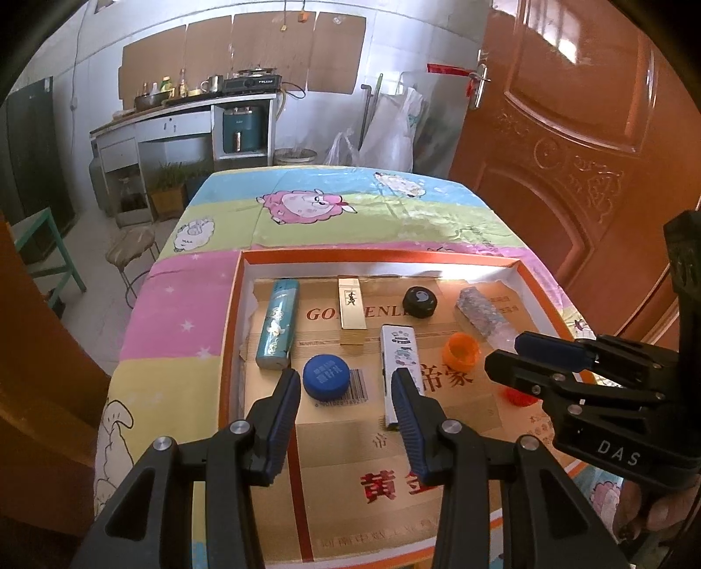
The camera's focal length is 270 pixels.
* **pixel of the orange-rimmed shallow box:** (235,307)
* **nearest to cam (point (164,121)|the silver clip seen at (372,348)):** Not found.
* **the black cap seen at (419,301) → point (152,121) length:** 165.9 centimetres.
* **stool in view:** True.
